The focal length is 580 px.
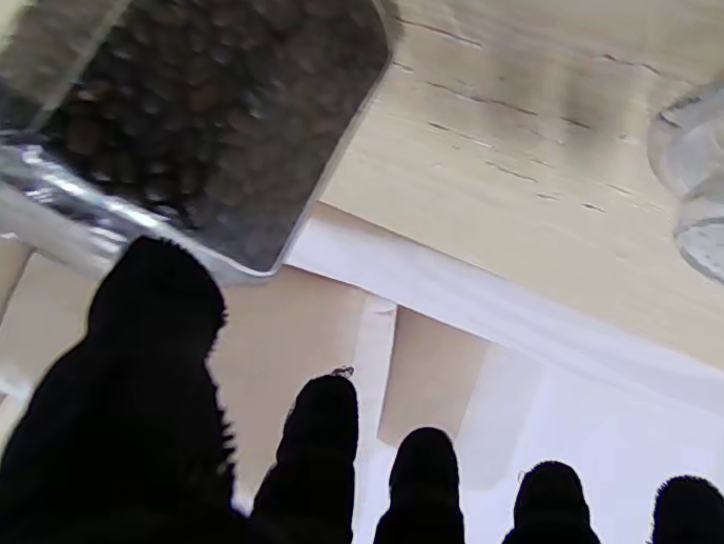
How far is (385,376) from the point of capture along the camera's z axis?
0.501m

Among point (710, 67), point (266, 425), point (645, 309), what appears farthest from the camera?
point (266, 425)

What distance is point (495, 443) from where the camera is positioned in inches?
18.28

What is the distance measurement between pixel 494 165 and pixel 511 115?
5.9 cm

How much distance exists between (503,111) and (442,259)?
282 millimetres

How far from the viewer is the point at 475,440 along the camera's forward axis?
468 millimetres

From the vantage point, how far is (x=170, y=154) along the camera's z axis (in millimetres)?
174

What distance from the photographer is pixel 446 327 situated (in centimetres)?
50.8

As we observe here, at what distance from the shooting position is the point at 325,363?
0.518 m

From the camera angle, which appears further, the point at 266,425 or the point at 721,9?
the point at 266,425

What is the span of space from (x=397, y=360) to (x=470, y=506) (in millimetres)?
133

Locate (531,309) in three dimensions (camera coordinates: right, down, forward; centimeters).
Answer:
(15.1, 3.3, 49.6)

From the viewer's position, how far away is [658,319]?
41.6cm

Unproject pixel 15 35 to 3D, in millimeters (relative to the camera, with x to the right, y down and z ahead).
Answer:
(-106, -73, 189)

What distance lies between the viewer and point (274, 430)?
506 mm

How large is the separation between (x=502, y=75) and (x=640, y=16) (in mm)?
71

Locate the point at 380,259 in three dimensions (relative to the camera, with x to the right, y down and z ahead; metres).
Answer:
(0.020, -0.012, 0.544)

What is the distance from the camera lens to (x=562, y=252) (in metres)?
0.384

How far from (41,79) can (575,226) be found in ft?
0.904

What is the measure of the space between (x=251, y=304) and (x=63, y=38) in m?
0.394

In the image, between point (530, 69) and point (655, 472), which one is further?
point (655, 472)

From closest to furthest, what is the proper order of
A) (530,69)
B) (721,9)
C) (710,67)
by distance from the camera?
(721,9), (710,67), (530,69)

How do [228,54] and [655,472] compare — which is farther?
[655,472]
